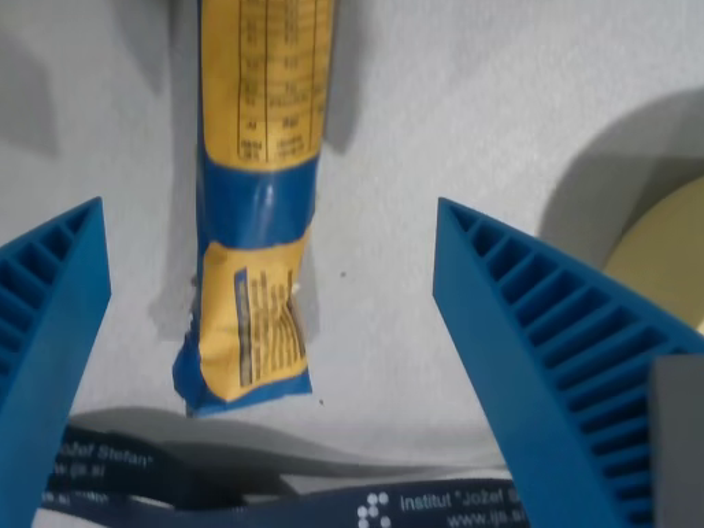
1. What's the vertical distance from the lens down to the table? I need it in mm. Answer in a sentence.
The camera is at 225 millimeters.
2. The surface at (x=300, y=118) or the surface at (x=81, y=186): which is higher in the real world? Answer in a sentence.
It's the surface at (x=300, y=118).
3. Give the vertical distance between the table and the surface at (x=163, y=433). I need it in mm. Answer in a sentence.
It's 0 millimeters up.
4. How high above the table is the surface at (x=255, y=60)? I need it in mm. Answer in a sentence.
Its height is 35 millimeters.
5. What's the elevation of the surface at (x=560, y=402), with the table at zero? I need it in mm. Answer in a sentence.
It's 138 millimeters up.
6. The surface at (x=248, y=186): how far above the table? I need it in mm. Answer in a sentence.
Its height is 34 millimeters.
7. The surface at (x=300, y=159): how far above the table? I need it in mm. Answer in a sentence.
Its height is 32 millimeters.
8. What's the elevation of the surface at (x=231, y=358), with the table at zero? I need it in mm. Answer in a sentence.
It's 31 millimeters up.
